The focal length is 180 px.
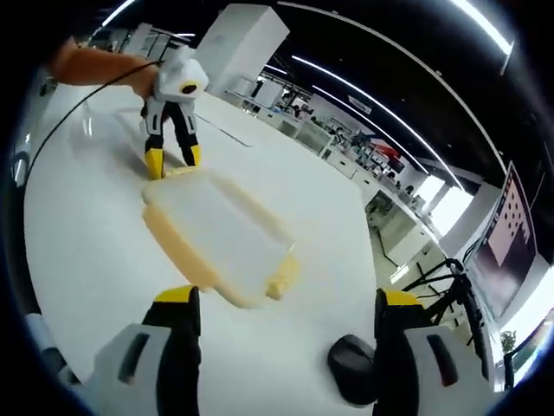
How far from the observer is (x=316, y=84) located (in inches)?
183.95

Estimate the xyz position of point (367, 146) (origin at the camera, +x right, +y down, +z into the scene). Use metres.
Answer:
(2.497, -2.027, 5.008)

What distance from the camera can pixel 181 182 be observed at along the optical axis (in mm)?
235

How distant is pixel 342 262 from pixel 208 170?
11.45 inches

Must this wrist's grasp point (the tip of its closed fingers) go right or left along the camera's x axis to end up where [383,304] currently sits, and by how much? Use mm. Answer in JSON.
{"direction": "right", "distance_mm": 43}

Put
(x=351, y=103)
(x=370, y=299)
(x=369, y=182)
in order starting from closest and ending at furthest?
1. (x=370, y=299)
2. (x=369, y=182)
3. (x=351, y=103)

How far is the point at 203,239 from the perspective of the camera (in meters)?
0.189

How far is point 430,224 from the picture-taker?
421.0 centimetres

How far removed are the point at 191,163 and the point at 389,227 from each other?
328.1cm

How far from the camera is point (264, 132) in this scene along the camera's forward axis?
82.3 centimetres

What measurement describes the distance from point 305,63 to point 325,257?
227.23 inches

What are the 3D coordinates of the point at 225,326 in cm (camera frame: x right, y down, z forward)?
(-5.3, 9.9, 12.9)

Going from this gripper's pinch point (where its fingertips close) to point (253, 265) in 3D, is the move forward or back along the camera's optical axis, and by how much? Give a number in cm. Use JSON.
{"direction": "forward", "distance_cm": 7.4}

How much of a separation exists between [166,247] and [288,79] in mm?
6298

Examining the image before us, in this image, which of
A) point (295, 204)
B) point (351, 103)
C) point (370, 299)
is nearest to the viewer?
point (370, 299)

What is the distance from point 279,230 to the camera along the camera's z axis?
0.279 metres

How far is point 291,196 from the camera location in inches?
15.85

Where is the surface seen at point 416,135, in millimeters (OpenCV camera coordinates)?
(3442, -2009, 3619)

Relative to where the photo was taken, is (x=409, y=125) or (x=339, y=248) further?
(x=409, y=125)

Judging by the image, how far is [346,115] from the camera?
4.911 meters

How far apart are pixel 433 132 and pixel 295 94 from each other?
4.110 meters

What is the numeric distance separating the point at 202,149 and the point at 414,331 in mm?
435

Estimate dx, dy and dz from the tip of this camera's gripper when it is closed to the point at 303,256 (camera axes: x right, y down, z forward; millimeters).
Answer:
(13, 11, 134)

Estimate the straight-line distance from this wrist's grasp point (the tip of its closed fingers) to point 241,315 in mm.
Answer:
70

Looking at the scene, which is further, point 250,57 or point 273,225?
point 250,57

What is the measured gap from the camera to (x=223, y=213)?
0.791ft

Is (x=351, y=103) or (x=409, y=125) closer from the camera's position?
(x=409, y=125)
